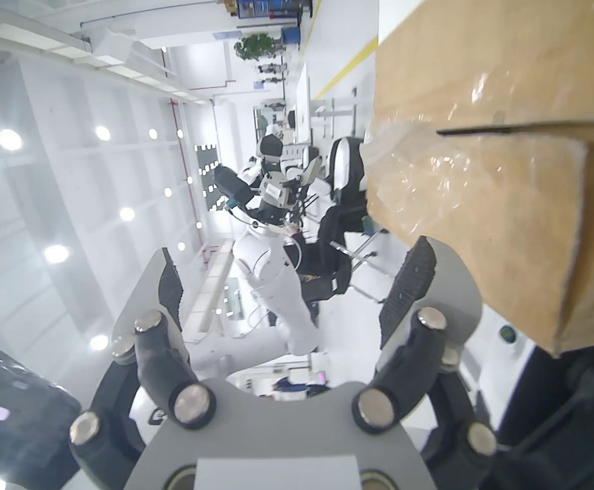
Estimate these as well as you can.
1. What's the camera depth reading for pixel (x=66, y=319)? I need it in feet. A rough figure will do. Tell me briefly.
11 ft or so.
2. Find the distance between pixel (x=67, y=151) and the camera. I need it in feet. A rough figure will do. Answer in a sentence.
I'd say 12 ft.
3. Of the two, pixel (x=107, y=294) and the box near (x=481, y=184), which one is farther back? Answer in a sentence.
Pixel (x=107, y=294) is the more distant one.
